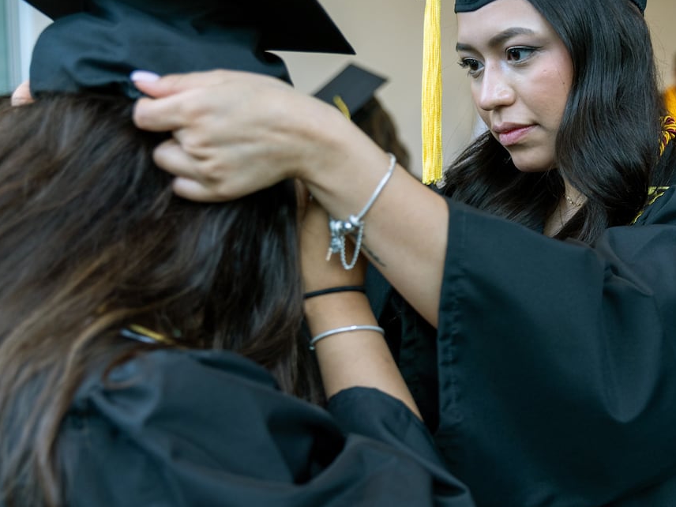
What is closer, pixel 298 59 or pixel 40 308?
pixel 40 308

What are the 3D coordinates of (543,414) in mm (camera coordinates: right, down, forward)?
(204, 159, 1066)

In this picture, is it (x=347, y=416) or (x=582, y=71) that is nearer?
(x=347, y=416)

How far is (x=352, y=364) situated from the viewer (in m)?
1.10

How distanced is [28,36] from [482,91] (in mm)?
4511

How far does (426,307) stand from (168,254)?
268 millimetres

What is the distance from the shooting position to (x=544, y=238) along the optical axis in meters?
1.07

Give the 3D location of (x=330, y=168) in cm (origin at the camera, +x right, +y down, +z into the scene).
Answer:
(-1, -8, 100)

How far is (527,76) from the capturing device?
145cm

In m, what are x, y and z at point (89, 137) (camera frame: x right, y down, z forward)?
(-0.23, -0.11, 0.98)

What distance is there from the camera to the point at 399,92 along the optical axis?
291 inches

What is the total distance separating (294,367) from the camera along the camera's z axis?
1.07 meters

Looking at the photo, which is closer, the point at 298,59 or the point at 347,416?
the point at 347,416

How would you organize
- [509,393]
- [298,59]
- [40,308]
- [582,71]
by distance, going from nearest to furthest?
[40,308], [509,393], [582,71], [298,59]

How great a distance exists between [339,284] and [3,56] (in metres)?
4.94

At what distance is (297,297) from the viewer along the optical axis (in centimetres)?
108

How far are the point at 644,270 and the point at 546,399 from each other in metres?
0.18

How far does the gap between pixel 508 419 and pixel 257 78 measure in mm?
421

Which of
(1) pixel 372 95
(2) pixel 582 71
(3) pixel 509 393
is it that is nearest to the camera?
(3) pixel 509 393

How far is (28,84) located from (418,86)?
6439 mm

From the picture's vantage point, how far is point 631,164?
1.39 meters

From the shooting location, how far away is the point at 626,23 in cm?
143

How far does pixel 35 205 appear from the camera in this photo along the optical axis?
0.95 metres
